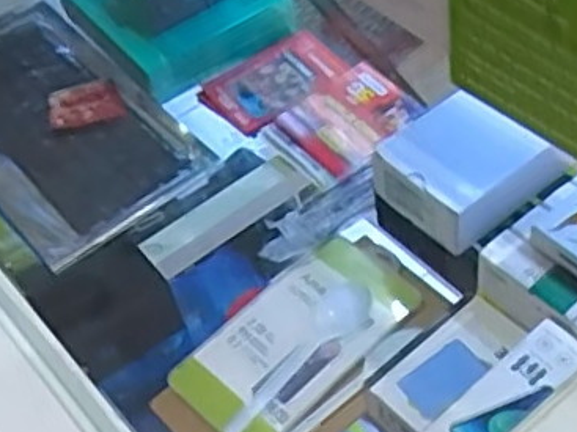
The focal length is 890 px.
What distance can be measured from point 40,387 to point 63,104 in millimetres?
485

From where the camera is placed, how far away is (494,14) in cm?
34.6

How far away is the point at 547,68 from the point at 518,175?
23.9cm

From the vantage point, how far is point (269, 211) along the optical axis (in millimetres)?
725

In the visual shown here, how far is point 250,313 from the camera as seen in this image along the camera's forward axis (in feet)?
2.040

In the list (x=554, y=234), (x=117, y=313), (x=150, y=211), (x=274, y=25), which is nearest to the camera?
(x=554, y=234)

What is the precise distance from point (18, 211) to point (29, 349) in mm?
410

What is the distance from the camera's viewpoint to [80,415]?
1.045 ft

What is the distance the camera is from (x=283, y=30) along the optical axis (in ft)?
2.679

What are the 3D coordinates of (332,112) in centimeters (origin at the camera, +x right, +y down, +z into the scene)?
(3.7, -8.5, 73.6)

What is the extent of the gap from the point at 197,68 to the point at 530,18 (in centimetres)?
50.1

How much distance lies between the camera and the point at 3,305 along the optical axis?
35.6 centimetres

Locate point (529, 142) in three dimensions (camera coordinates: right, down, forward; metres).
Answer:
(0.158, -0.049, 0.576)

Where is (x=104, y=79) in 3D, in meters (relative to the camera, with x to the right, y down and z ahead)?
(-0.157, -0.117, 0.793)

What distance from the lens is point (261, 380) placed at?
0.582 meters

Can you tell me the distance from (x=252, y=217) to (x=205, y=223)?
1.56 inches

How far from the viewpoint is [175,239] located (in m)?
0.695

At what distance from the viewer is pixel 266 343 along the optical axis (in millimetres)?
606

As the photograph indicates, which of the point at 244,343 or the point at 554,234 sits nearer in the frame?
the point at 554,234

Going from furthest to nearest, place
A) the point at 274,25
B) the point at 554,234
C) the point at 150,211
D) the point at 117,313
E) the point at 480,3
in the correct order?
1. the point at 274,25
2. the point at 150,211
3. the point at 117,313
4. the point at 554,234
5. the point at 480,3

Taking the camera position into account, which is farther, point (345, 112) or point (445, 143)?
point (345, 112)

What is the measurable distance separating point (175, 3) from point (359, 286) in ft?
1.052

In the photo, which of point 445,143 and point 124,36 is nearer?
point 445,143
